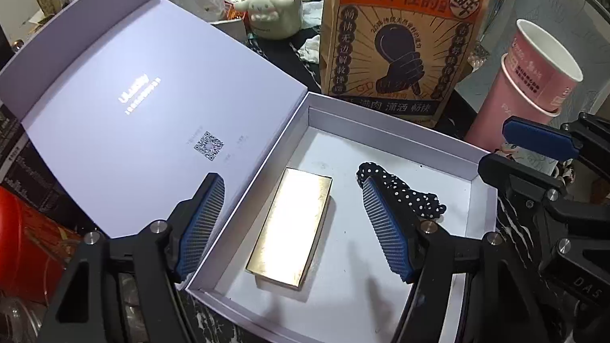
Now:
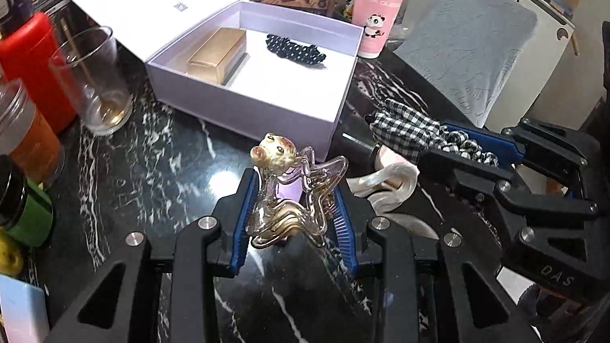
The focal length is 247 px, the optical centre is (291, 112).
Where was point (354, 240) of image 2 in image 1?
on the gripper
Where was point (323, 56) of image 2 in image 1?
[443, 208]
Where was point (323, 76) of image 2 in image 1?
hidden
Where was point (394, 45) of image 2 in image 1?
hidden
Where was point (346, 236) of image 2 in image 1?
on the gripper
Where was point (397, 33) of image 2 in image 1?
hidden
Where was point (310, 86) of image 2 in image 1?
hidden
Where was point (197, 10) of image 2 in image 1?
[241, 145]
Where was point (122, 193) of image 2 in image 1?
out of view
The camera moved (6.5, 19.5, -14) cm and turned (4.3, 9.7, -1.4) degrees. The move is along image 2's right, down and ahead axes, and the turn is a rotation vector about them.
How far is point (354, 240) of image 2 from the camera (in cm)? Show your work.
In image 1: it moves with the camera, so can't triangulate
Estimated depth: about 7.3 cm
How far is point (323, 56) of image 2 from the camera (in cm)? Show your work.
In image 1: (443, 208)
Lens distortion: too large to triangulate
Estimated depth: about 35.0 cm
